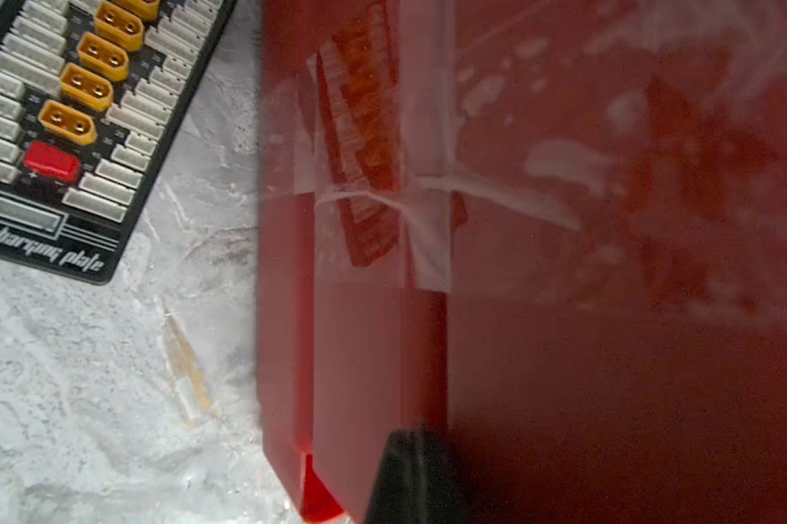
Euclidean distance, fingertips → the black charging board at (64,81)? 7.0 in
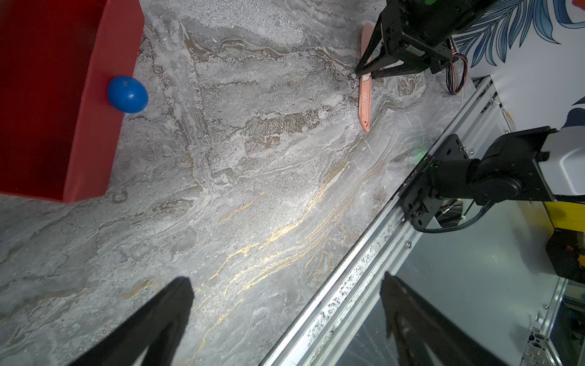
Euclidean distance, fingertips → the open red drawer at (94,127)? 7.6 in
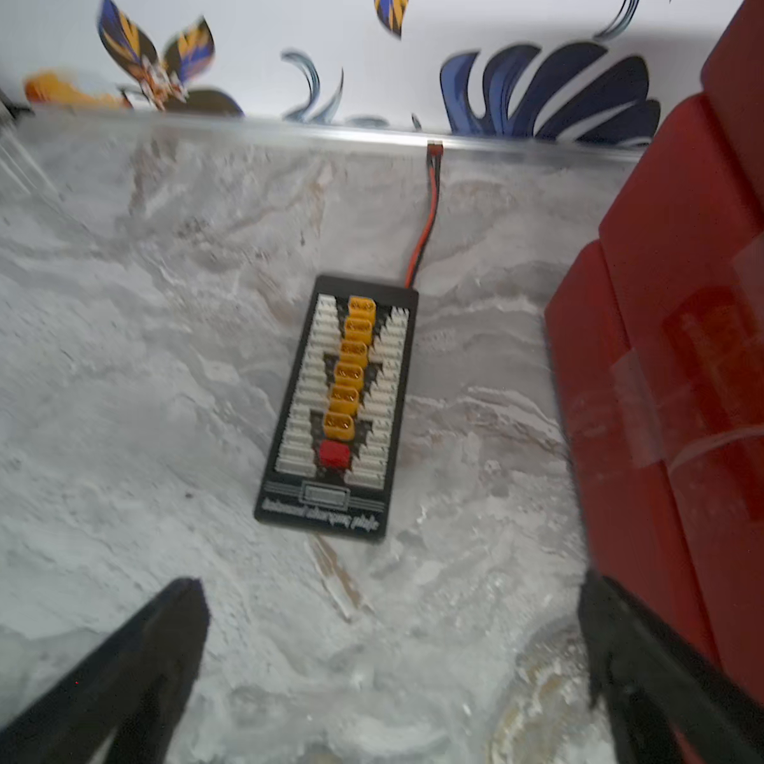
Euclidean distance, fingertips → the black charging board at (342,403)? 5.6 in
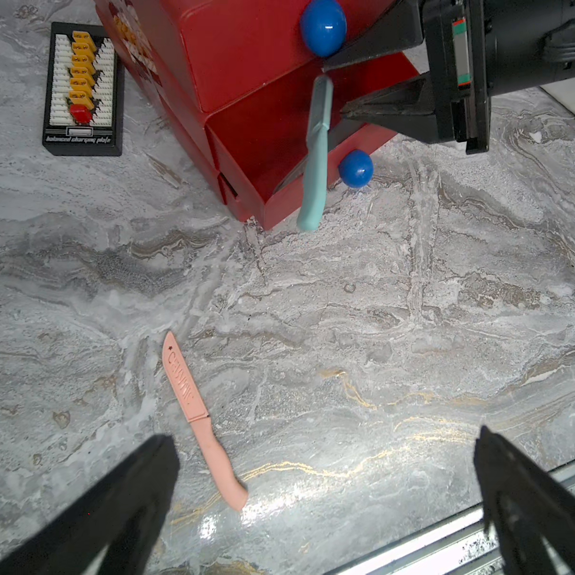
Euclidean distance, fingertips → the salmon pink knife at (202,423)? 10.5 in
